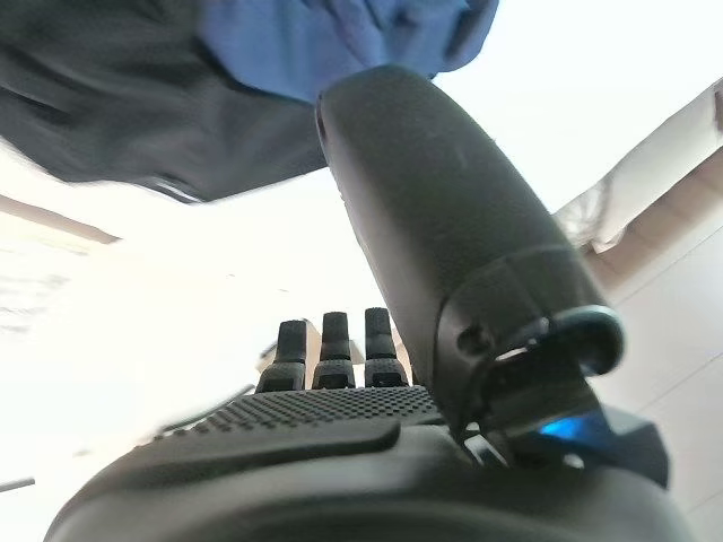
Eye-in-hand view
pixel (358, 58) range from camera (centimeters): 30.8
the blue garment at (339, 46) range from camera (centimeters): 29.6
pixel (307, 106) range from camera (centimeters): 33.7
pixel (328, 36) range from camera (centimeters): 28.7
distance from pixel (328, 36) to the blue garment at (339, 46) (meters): 0.013
